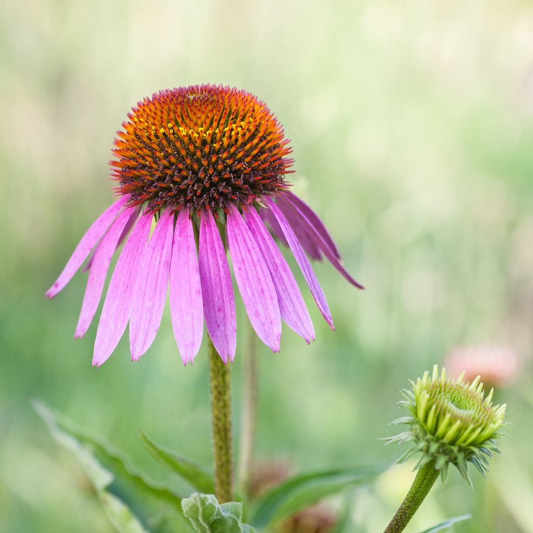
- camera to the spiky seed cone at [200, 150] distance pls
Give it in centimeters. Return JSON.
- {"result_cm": 19.3}
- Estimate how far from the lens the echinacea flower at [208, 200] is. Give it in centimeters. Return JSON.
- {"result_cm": 18.8}
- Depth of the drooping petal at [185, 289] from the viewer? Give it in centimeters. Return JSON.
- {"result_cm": 17.7}
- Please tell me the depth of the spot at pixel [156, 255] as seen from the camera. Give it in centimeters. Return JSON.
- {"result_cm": 18.4}
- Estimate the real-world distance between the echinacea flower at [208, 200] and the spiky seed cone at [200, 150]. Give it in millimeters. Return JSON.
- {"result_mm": 12}
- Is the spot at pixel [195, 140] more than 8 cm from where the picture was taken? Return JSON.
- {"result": true}
